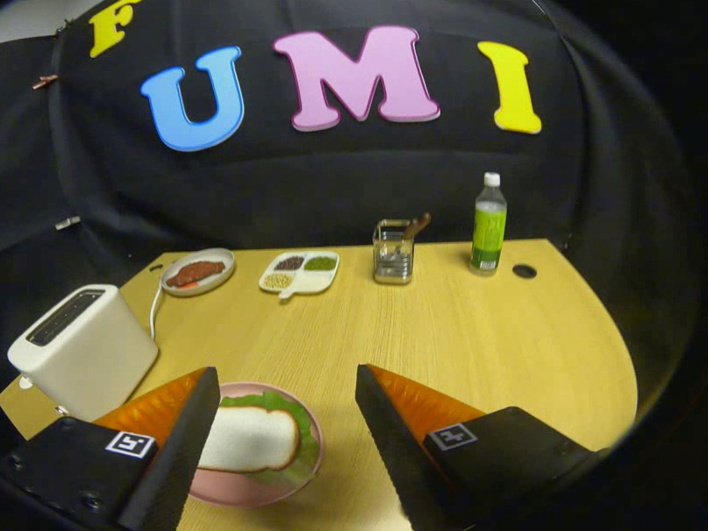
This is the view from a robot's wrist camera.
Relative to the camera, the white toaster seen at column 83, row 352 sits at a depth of 21.7 centimeters.
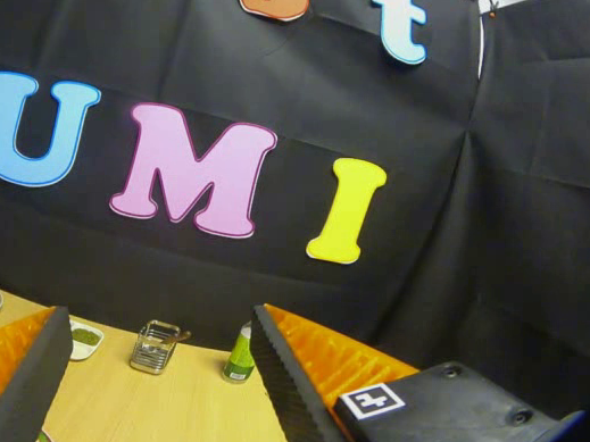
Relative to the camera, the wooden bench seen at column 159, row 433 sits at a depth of 48.5 centimeters.
